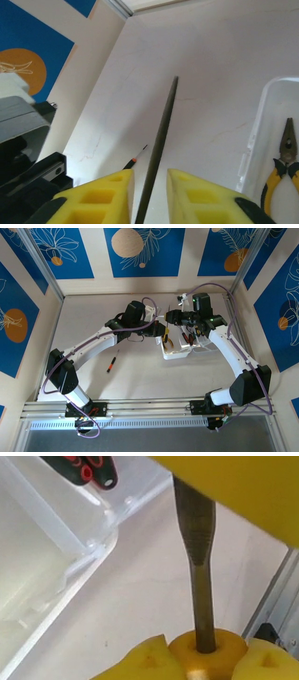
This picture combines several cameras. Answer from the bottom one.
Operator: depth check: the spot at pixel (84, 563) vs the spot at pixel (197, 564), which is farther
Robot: the spot at pixel (84, 563)
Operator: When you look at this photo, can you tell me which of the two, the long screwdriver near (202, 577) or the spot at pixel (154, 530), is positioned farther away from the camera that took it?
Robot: the spot at pixel (154, 530)
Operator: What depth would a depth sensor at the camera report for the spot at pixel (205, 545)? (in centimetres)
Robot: 8.8 cm
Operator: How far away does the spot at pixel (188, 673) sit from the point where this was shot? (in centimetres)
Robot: 8.2 cm
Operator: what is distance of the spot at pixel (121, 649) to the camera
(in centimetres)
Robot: 39.0 cm
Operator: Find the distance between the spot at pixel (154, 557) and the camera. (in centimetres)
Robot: 42.9 cm
